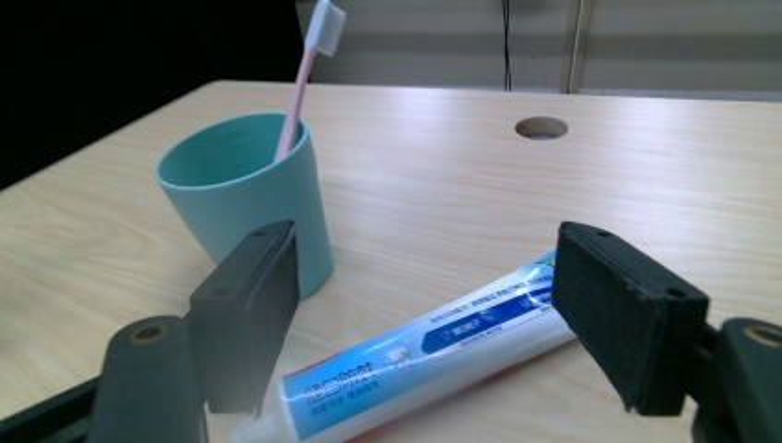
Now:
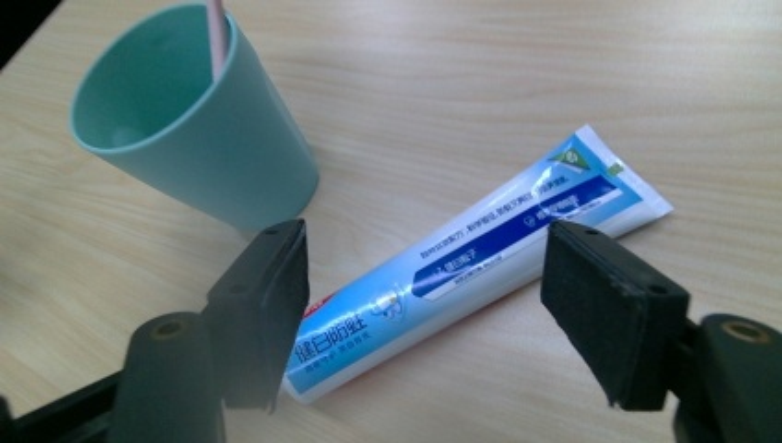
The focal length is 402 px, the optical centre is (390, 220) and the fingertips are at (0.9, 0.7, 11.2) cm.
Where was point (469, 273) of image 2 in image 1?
[474, 339]
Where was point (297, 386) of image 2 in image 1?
[300, 431]
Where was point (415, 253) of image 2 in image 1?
[425, 319]
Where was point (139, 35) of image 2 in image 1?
[222, 128]
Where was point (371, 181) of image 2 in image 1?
[380, 275]
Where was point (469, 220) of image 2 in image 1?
[473, 298]
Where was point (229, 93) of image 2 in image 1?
[283, 173]
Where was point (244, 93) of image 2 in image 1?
[294, 177]
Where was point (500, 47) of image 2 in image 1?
[493, 190]
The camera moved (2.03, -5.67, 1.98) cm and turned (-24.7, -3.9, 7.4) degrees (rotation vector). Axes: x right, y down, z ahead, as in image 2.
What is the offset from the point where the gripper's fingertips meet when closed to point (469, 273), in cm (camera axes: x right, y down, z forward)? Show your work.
Same point in image 1: (474, 339)
Lens distortion: small
Without the rotation = (474, 339) rotated by (24.7, 3.9, -7.4) degrees = (504, 149)
Parallax in y = 149 - 273 = -124 px
Pixels from centre = 149 - 220 = -71 px
Depth = (focal length * move down - pixels from centre * move ahead) / parallax = (402 * (-5.67) - (-71) * 1.98) / (-124) = (-2279.34 - (-140.58)) / (-124) = -2138.76 / (-124) = 17.2 cm
Right of the camera = (x - centre x) * depth / focal length = (469 - 390) * 17.2 / 402 = 3.4 cm
Down from the camera = (y - centre y) * depth / focal length = (273 - 220) * 17.2 / 402 = 2.3 cm
From the fingertips = (right, down, depth) - fingertips = (3.4, 2.3, 17.2) - (0.9, 0.7, 11.2) = (2.5, 1.6, 6.0) cm
Between the fingers? no
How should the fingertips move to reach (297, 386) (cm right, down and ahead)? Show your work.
Same point in image 1: (300, 431)
Lens distortion: small
Without the rotation = (300, 431) rotated by (24.7, 3.9, -7.4) degrees = (351, 247)
Parallax in y = 247 - 386 = -139 px
Pixels from centre = 247 - 220 = 27 px
Depth = (focal length * move down - pixels from centre * move ahead) / parallax = (402 * (-5.67) - 27 * 1.98) / (-139) = (-2279.34 - 53.46) / (-139) = -2332.8 / (-139) = 16.8 cm
Right of the camera = (x - centre x) * depth / focal length = (297 - 390) * 16.8 / 402 = -3.9 cm
Down from the camera = (y - centre y) * depth / focal length = (386 - 220) * 16.8 / 402 = 6.9 cm
From the fingertips = (right, down, depth) - fingertips = (-3.9, 6.9, 16.8) - (0.9, 0.7, 11.2) = (-4.8, 6.2, 5.6) cm
Between the fingers? no
